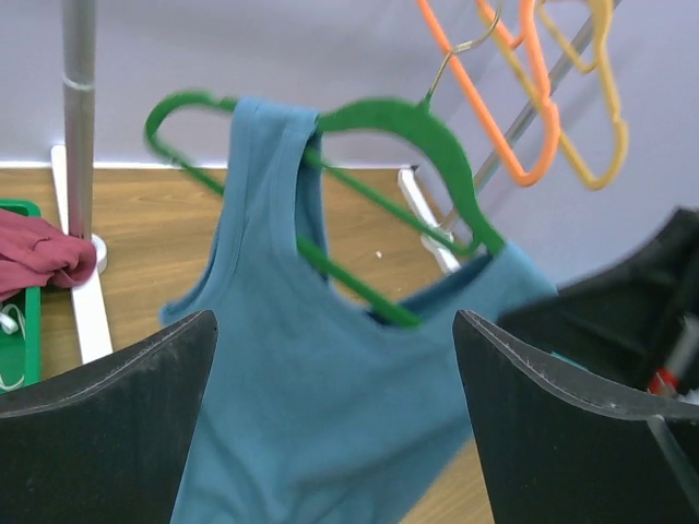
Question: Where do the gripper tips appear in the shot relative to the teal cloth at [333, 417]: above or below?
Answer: In the shot, the gripper tips are above the teal cloth at [333, 417].

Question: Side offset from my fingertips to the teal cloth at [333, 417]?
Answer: Roughly 0.3 inches to the left.

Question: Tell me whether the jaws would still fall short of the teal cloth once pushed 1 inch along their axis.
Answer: yes

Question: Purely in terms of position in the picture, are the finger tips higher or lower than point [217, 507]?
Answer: In the picture, the finger tips appear higher than point [217, 507].

